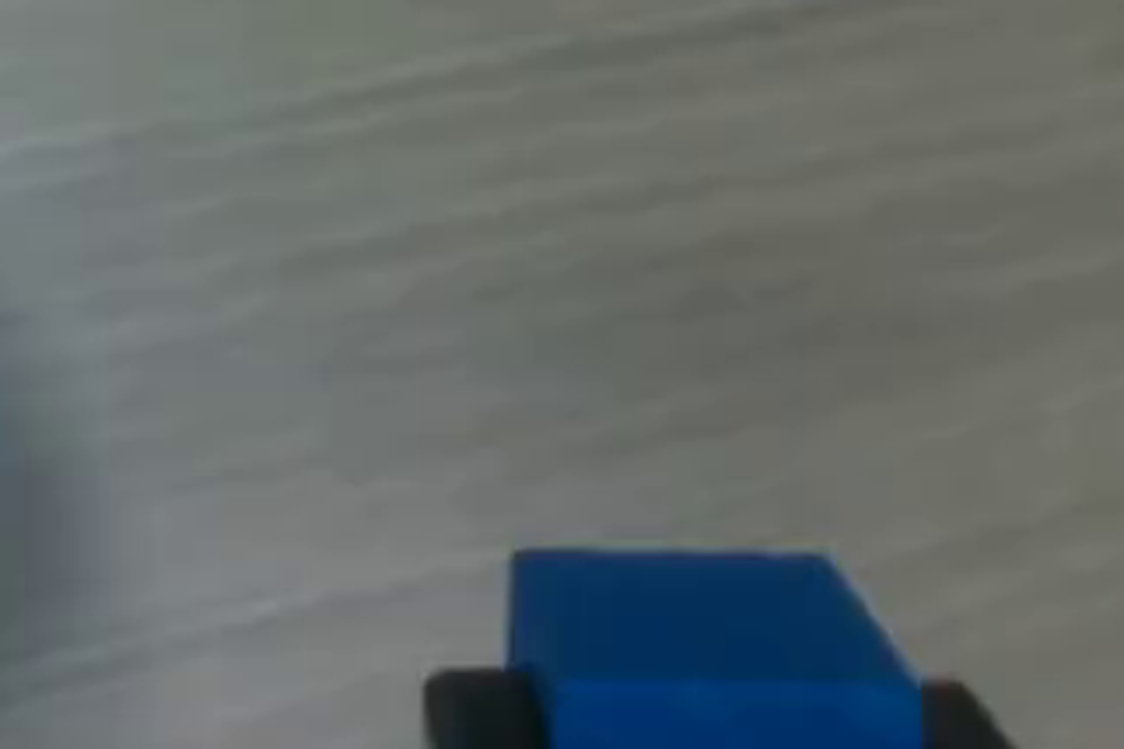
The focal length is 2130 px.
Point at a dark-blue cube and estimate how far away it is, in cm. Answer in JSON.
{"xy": [733, 705], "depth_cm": 14.2}
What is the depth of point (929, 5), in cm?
27.0
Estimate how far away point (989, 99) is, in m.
0.273
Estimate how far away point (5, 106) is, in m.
0.283
